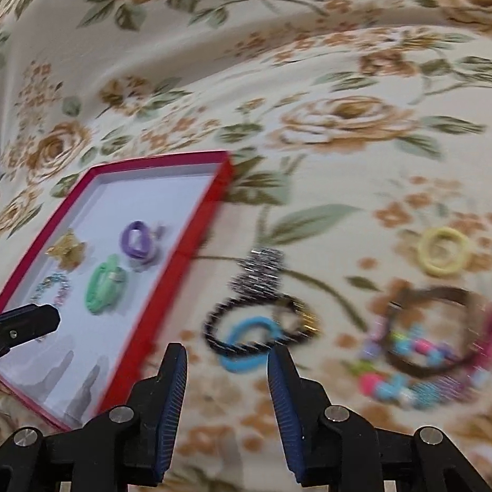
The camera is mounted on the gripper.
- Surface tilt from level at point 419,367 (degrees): 12
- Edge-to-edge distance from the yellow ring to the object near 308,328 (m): 0.080
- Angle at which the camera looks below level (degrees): 47
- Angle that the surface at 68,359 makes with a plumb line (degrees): 87
